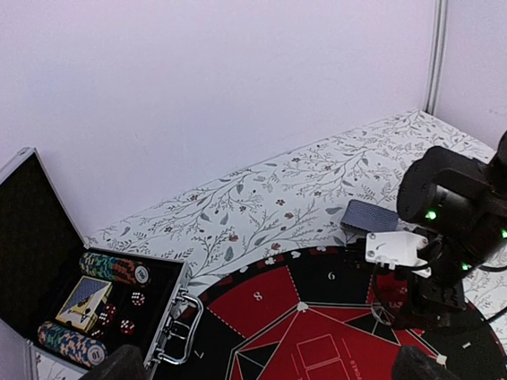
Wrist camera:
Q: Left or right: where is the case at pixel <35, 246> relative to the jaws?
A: left
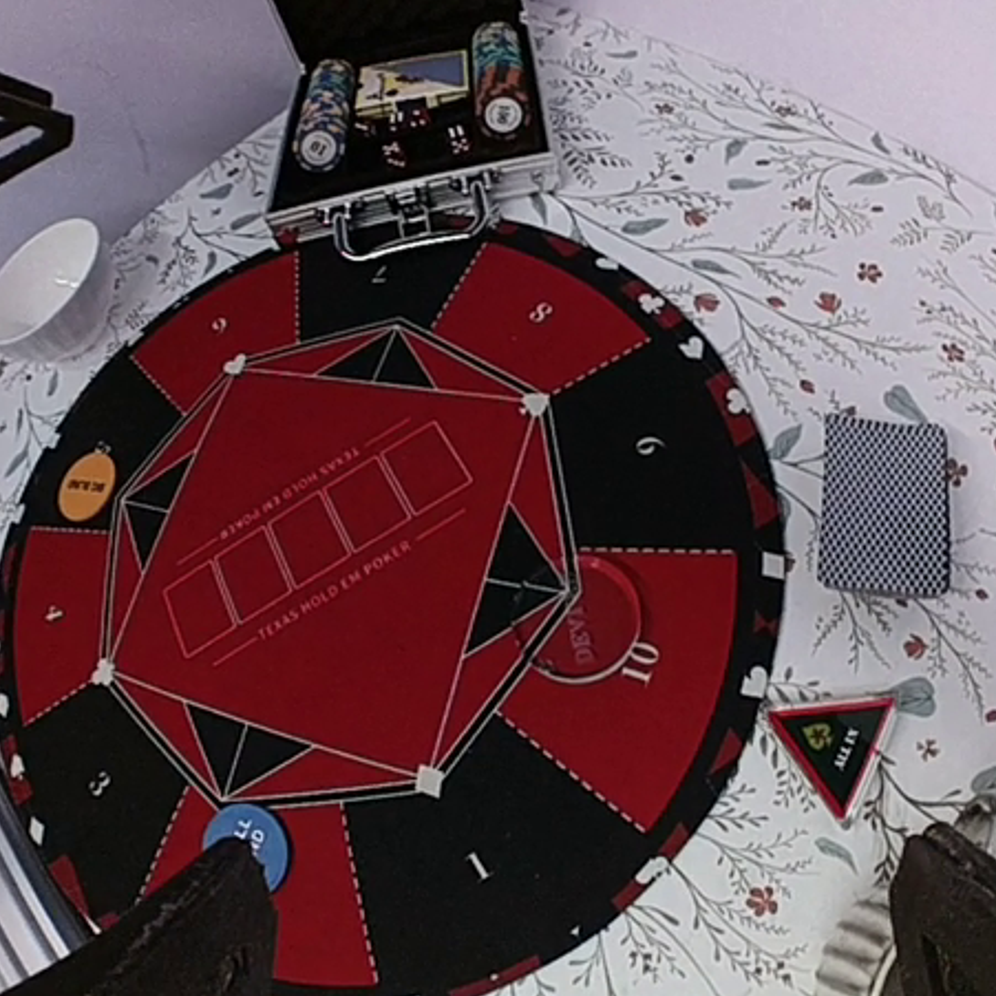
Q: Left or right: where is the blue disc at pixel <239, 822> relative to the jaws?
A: left
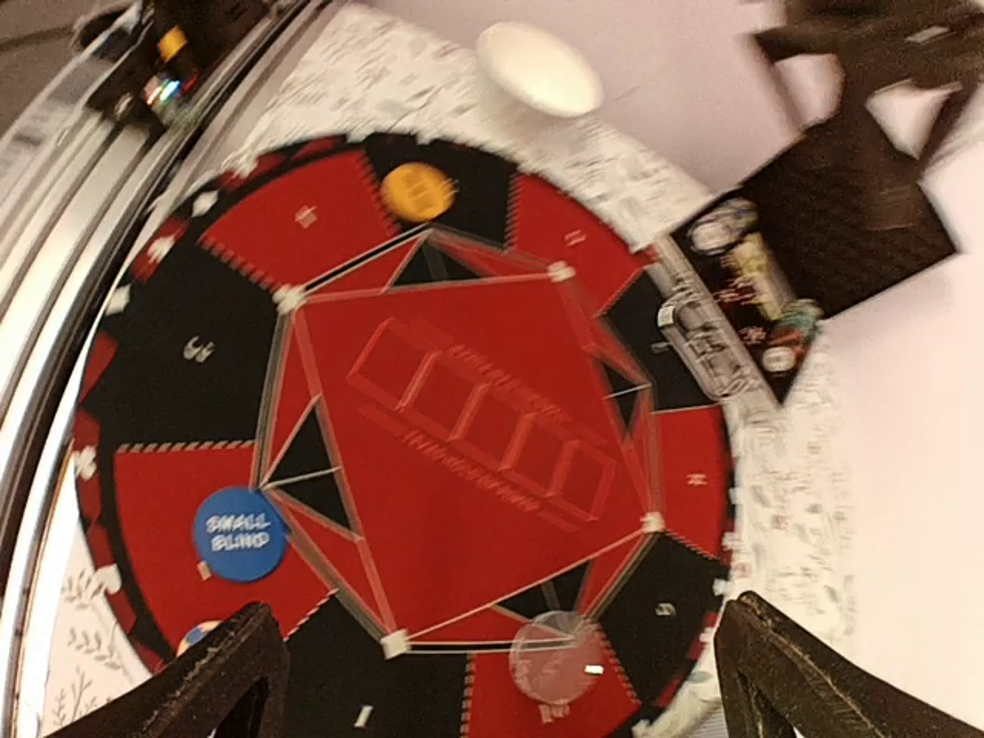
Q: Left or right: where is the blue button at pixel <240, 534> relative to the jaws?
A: left
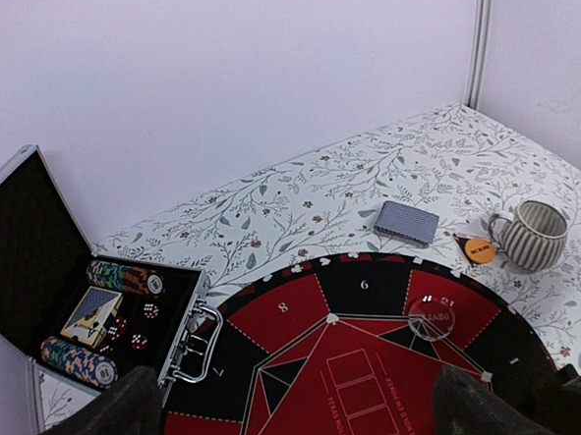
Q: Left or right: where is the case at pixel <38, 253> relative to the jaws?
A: left
